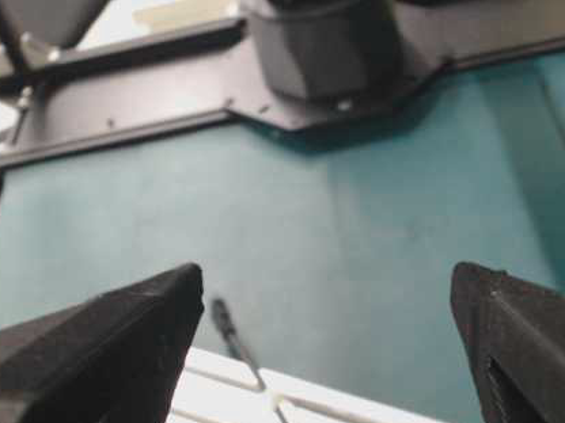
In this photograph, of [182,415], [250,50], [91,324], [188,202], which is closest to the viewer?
[91,324]

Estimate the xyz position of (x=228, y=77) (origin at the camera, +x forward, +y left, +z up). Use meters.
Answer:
(0.802, 0.048, 0.120)

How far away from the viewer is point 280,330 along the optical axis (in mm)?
573

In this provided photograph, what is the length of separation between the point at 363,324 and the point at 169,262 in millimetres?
171

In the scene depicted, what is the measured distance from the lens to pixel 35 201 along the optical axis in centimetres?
76.0

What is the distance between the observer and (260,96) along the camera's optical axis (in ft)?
2.512

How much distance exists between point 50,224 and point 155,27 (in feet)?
1.487

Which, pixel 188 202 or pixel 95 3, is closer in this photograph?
pixel 188 202

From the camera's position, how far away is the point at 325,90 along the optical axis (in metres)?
0.737

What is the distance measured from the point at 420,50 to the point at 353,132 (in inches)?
4.09

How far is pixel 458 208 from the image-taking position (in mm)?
618

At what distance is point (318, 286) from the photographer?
1.949 ft

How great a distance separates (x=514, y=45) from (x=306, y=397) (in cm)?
39.5

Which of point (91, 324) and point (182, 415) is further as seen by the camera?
point (182, 415)

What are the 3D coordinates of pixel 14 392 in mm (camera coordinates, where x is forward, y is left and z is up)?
(86, 26, -18)

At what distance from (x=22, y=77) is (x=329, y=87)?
1.178 feet

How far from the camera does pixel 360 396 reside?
0.513 meters

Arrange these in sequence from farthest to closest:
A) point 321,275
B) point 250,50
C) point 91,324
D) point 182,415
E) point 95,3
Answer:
point 95,3 > point 250,50 > point 321,275 > point 182,415 > point 91,324

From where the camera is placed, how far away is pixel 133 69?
0.899m

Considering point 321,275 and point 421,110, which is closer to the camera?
point 321,275

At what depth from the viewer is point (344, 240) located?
0.624 meters

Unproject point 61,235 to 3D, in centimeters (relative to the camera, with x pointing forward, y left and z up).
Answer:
(71.4, 17.6, -1.9)

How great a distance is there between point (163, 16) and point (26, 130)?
309 mm
